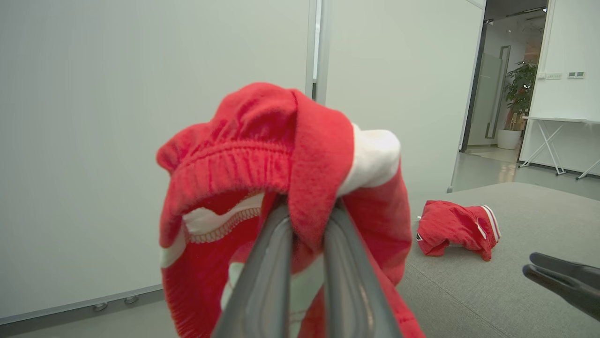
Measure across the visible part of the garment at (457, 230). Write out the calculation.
Real span ≈ 16.9 cm
Endpoints: (418, 226), (500, 235)
Span in pixels = √((500 − 418)² + (235 − 226)²) = 82 px
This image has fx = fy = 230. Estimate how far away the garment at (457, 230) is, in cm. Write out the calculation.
Distance = focal length × real span ÷ span in pixels = 230 × 16.9 ÷ 82 = 47.4 cm
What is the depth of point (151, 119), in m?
0.613
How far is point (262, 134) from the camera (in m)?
0.083
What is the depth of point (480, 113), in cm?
407.1
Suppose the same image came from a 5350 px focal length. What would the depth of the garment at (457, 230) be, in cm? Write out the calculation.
Distance = focal length × real span ÷ span in pixels = 5350 × 16.9 ÷ 82 = 1102.6 cm
